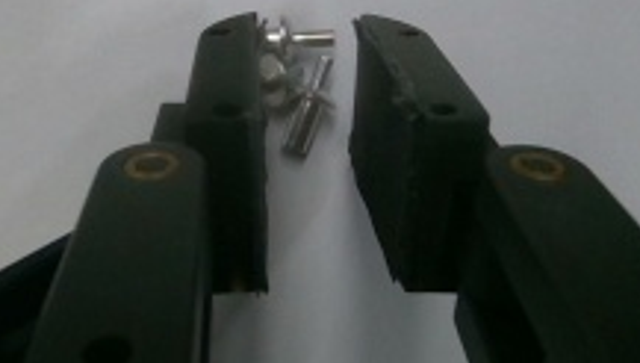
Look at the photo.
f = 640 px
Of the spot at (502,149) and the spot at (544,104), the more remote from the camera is the spot at (544,104).
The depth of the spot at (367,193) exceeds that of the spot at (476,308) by 2.5 cm.
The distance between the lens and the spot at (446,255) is 8.6 cm.
